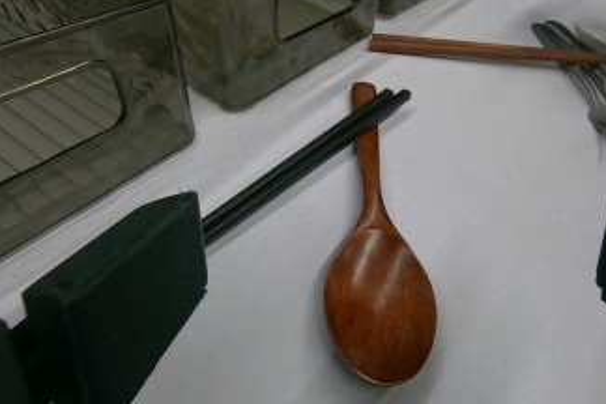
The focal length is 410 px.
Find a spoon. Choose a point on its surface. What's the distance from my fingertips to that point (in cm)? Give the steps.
Where the fingertips would meet: pixel (399, 206), depth ≈ 11.4 cm
Spoon: pixel (380, 302), depth ≈ 14.9 cm
Ahead = object depth - fingertip depth = 14.9 - 11.4 = 3.5 cm
Right of the fingertips ≈ -0.4 cm
Down from the fingertips ≈ 3.7 cm
Straight-line distance = √(ahead² + right² + down²) = √(3.5² + (-0.4)² + 3.7²) = 5.1 cm
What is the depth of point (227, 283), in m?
0.162
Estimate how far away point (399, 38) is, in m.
0.306
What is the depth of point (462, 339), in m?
0.159
